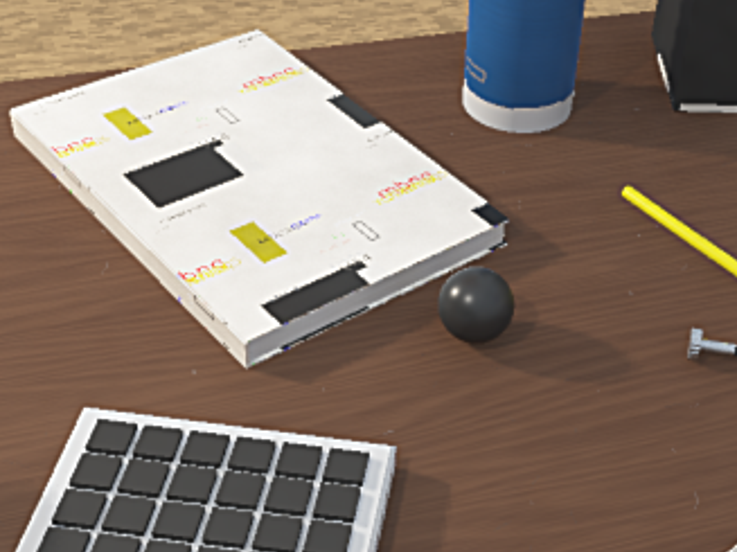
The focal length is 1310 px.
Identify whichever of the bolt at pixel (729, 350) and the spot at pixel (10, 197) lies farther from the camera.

The spot at pixel (10, 197)

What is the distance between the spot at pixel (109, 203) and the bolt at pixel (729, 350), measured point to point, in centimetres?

Approximately 30.5 centimetres

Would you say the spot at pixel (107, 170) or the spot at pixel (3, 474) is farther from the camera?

The spot at pixel (107, 170)

